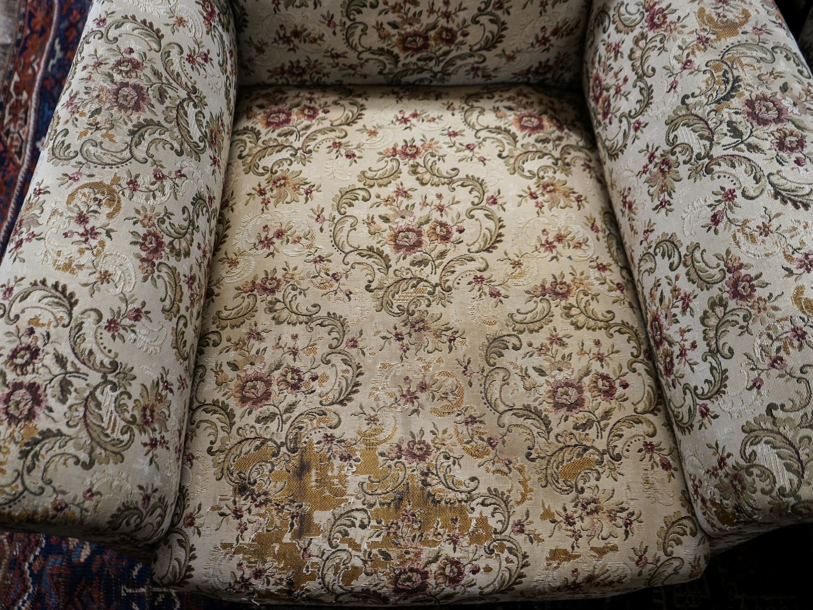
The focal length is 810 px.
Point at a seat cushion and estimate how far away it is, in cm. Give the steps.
Pixel: (421, 364)
Edge pixels: (364, 90), (475, 596)
Apparent size = sqrt((475 - 364)^2 + (596 - 90)^2) = 518 px
Actual size ≈ 50.0 cm
Depth = focal length * actual size / apparent size = 810 * 50.0 / 518 = 78.2 cm
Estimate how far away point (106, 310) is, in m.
0.668
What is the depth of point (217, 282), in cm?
82.8
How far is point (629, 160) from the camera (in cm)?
80.6
